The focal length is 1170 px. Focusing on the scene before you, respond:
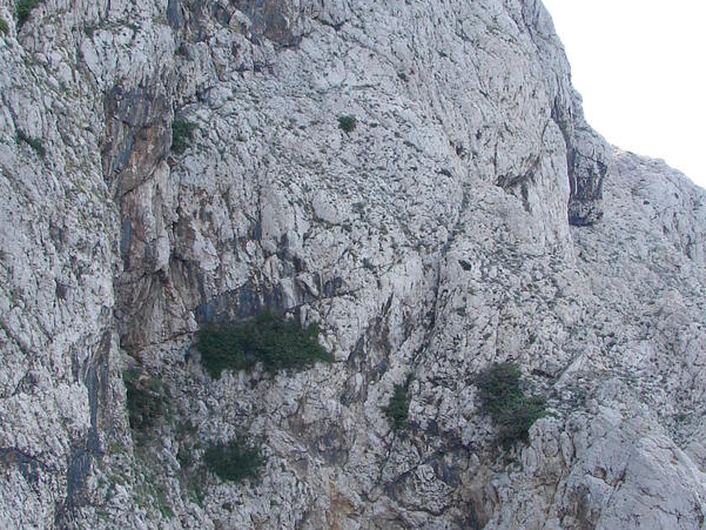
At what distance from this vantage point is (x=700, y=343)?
4149 cm

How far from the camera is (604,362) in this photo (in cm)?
3985

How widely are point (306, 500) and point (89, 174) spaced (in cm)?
1157

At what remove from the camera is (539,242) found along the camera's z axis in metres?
43.1

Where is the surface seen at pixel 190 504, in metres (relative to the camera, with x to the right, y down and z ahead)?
(-4.67, 6.91, 33.82)

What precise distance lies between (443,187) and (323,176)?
4.53m

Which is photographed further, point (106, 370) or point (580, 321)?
point (580, 321)

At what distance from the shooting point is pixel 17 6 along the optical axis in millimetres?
32532

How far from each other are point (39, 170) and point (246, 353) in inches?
364

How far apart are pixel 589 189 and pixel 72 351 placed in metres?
27.3

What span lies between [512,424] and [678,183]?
21.1 metres

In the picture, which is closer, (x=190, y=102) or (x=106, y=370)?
(x=106, y=370)

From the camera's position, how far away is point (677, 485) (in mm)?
33776

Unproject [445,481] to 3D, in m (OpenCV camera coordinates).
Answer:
(2.91, 6.77, 36.72)

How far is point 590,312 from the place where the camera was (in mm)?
41972

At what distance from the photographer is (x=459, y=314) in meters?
38.5

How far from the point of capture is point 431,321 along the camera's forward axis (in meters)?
38.9

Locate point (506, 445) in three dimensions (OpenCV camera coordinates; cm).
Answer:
(480, 564, 3655)

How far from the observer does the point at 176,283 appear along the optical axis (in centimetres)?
3699

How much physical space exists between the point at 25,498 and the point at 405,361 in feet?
46.8
